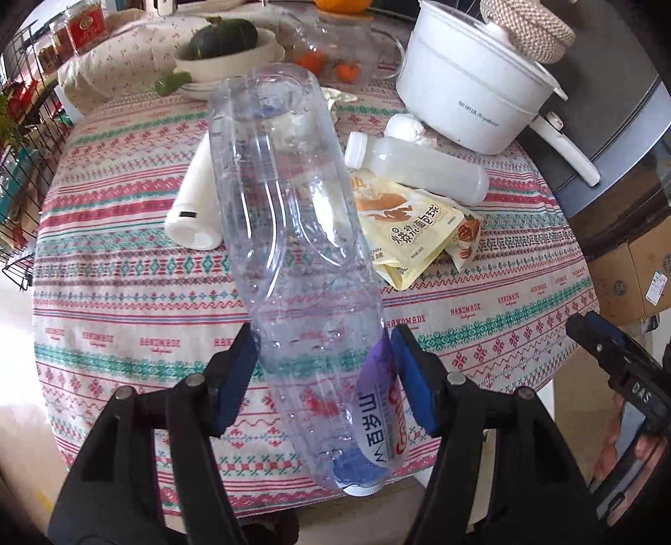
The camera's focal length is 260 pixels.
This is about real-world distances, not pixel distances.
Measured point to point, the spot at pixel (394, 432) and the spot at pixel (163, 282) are 20.8cm apart.
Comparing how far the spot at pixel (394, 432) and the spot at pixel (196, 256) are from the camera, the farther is the spot at pixel (196, 256).
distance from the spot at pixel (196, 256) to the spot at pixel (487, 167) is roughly 39.8cm
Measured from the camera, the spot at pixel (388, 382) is 10.4cm away.
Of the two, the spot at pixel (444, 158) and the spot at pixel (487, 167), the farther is the spot at pixel (487, 167).
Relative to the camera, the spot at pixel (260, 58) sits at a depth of 24.7cm.
